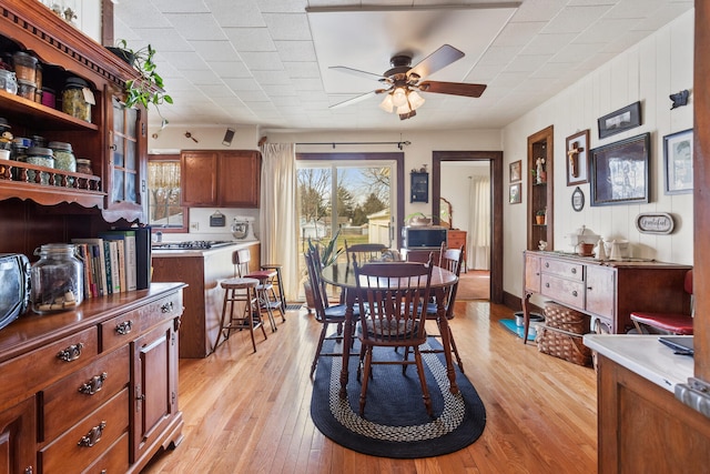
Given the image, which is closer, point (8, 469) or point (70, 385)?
point (8, 469)

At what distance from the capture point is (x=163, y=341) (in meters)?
1.77

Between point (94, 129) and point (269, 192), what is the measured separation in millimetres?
3483

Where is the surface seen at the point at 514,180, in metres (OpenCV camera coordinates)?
(2.17, -0.77, 4.77)

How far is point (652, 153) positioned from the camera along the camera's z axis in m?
2.59

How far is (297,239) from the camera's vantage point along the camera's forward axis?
5125mm

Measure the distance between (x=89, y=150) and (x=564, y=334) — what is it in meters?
3.52

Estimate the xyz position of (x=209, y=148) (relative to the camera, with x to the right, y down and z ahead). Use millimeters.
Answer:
(-2049, -1247, 4914)

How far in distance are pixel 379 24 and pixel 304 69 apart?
1010 mm

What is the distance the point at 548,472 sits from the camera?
1640 millimetres

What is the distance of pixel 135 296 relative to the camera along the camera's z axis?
159 centimetres

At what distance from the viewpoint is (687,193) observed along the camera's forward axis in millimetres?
2281

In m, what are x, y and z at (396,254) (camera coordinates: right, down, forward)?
(0.44, 0.19, 3.69)

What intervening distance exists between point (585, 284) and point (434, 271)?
3.73 ft

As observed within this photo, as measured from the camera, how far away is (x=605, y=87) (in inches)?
121

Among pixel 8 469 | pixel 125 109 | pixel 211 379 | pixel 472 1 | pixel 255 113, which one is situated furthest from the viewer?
pixel 255 113

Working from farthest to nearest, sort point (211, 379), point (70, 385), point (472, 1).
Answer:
point (211, 379), point (472, 1), point (70, 385)

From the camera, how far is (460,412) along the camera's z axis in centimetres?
213

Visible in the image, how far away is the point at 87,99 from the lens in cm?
148

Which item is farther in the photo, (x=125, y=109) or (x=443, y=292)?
(x=443, y=292)

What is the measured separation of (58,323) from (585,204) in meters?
3.91

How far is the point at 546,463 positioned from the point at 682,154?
2143 mm

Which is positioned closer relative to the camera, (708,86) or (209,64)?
(708,86)
